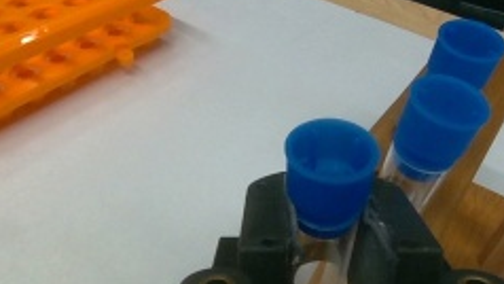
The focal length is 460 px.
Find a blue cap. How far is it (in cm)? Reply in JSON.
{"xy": [333, 153], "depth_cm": 8.2}
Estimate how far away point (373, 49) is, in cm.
34.7
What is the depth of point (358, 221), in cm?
8.5
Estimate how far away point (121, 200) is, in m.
0.234
